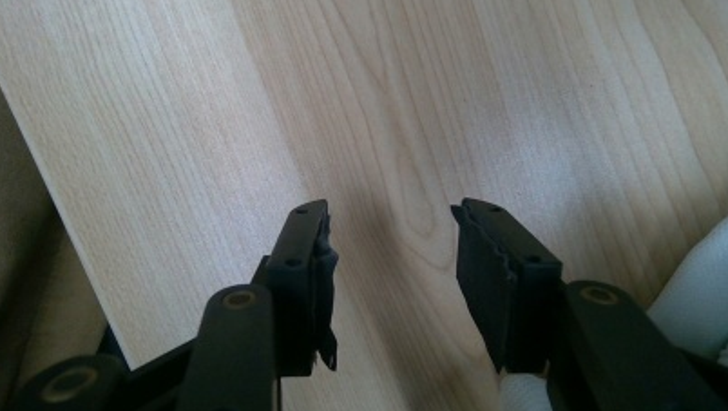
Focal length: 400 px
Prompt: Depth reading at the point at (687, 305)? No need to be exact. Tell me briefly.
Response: 12 cm.

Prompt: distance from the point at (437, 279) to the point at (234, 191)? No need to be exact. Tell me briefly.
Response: Best guess: 8 cm.

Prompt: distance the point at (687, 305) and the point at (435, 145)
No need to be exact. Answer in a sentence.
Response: My estimate is 9 cm.

